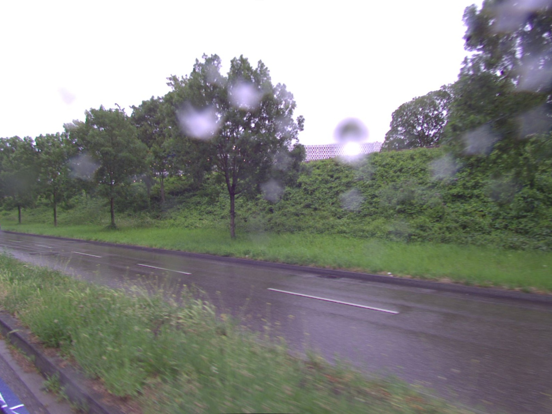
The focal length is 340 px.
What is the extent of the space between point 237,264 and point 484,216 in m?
11.5

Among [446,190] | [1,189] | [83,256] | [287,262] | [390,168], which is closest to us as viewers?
[287,262]

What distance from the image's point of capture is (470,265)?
10.3 m

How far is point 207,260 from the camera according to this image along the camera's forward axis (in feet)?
45.6

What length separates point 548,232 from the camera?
1347 cm

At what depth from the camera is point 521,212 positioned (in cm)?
1487

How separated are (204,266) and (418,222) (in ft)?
34.6

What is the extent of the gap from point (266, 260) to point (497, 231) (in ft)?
32.7

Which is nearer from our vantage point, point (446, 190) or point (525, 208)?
point (525, 208)

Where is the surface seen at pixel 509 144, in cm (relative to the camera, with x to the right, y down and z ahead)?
(683, -178, 1039)

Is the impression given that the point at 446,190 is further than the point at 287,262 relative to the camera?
Yes

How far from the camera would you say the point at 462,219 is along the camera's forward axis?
15533mm

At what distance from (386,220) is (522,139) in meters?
8.68

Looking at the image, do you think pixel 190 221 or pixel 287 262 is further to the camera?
pixel 190 221

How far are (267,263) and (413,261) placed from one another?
186 inches

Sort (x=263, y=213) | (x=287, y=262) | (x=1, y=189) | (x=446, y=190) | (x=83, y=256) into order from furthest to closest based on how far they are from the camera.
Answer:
(x=1, y=189) > (x=263, y=213) > (x=446, y=190) > (x=83, y=256) > (x=287, y=262)

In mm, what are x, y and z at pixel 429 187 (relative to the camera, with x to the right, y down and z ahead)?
(8651, -1059, 19849)

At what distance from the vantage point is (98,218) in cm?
3975

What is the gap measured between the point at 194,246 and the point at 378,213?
10283 mm

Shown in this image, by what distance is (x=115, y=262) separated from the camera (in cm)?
1232

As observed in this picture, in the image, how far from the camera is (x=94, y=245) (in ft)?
68.1

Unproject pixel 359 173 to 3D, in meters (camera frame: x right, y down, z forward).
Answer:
(5.86, -2.31, 24.45)

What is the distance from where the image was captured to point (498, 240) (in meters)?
13.5
